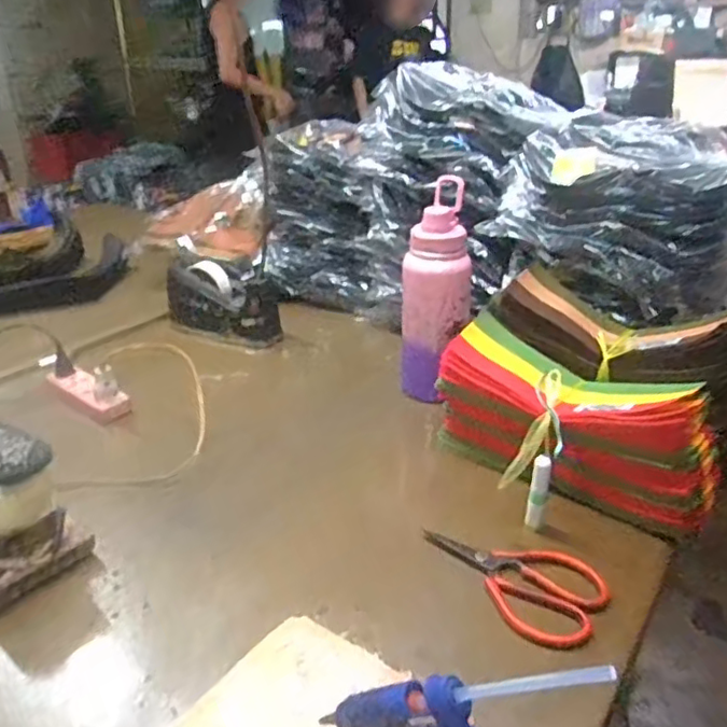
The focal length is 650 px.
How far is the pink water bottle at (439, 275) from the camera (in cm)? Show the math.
Edge pixels: (439, 176), (434, 403)
Physical span across the view ≈ 30.6 cm
Span in the image = √((439 − 434)² + (403 − 176)²) = 227 px
Distance from the camera = focal length × physical span / span in the image = 650 × 30.6 / 227 = 87.6 cm
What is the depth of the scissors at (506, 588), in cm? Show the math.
Edge pixels: (423, 530), (604, 611)
Physical span across the view ≈ 18.5 cm
Span in the image = √((604 − 423)² + (611 − 530)²) = 198 px
Distance from the camera = focal length × physical span / span in the image = 650 × 18.5 / 198 = 60.7 cm
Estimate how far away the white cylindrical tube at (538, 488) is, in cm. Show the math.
Edge pixels: (545, 454), (532, 529)
Physical span across the view ≈ 7.7 cm
Span in the image = √((545 − 532)² + (529 − 454)²) = 76 px
Distance from the camera = focal length × physical span / span in the image = 650 × 7.7 / 76 = 65.9 cm
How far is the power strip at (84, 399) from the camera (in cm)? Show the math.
Edge pixels: (51, 373), (125, 415)
Physical span across the view ≈ 11.6 cm
Span in the image = √((125 − 51)² + (415 − 373)²) = 85 px
Distance from the camera = focal length × physical span / span in the image = 650 × 11.6 / 85 = 88.7 cm
